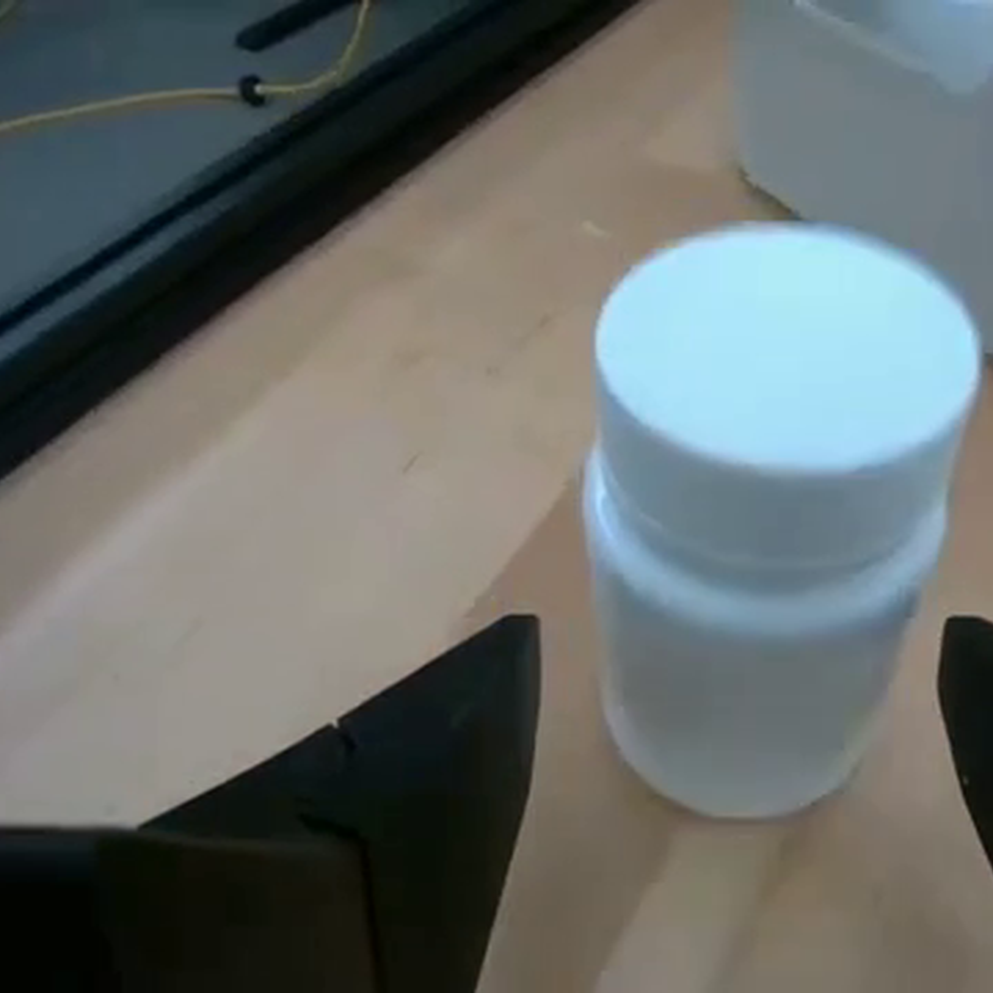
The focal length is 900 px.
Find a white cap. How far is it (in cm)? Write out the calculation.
Pixel: (784, 332)
Endpoints: (599, 394), (975, 394)
Size in the image = 975 - 599 = 376 px
True size ≈ 3.3 cm
Depth = focal length × true size / size in the image = 900 × 3.3 / 376 = 7.9 cm
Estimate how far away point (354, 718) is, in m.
0.08
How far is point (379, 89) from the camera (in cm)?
23.4
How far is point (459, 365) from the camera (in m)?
0.18
